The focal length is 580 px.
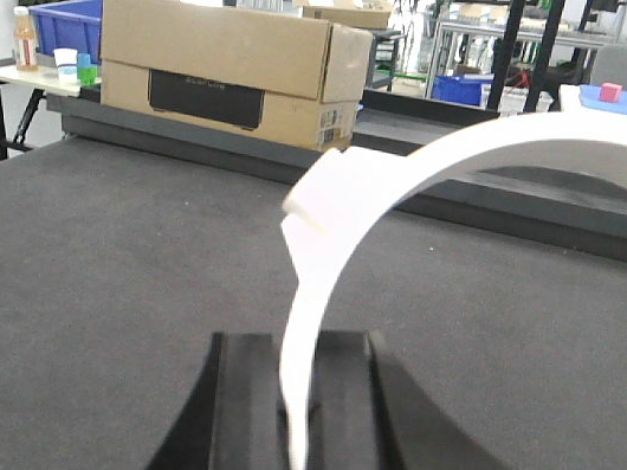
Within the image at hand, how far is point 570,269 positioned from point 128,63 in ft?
2.816

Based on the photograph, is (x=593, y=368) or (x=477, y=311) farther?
(x=477, y=311)

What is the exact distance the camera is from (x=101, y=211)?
2.996 feet

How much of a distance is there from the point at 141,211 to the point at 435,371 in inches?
20.72

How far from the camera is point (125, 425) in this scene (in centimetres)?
53.4

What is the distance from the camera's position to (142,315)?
0.682m

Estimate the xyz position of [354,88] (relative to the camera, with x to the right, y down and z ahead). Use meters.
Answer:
(0.080, -0.290, 1.155)

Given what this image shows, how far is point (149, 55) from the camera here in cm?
109.5

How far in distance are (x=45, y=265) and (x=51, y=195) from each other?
23.1cm

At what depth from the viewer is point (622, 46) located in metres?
2.649

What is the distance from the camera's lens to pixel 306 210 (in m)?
0.127

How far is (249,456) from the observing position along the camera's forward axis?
85 mm

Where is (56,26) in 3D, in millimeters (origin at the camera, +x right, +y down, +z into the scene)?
(-800, -649, 1797)

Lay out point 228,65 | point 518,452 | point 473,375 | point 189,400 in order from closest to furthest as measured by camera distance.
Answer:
point 189,400 < point 518,452 < point 473,375 < point 228,65

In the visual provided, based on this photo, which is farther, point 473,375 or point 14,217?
point 14,217

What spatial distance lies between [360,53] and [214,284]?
23.29 inches

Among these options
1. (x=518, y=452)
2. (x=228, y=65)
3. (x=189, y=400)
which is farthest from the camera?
(x=228, y=65)

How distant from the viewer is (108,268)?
2.509 ft

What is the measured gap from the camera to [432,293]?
0.784m

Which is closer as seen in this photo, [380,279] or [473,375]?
[473,375]

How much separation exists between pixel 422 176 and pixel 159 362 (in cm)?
54.8

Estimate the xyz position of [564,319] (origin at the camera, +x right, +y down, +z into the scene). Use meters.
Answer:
(0.314, 0.105, 0.756)

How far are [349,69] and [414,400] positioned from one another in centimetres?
105.8
